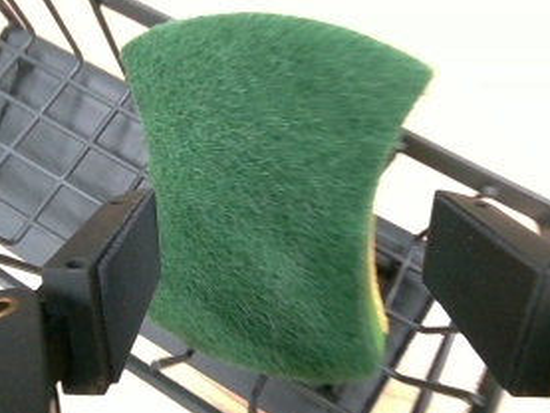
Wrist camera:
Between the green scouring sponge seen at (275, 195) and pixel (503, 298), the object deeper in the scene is the green scouring sponge seen at (275, 195).
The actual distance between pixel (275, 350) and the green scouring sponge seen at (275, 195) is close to 5 cm.
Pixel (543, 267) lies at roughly 7 cm from the camera.
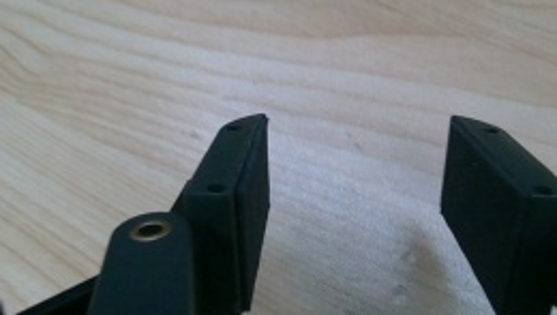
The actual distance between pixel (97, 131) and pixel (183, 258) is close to 9 cm.
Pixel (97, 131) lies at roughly 14 cm from the camera.
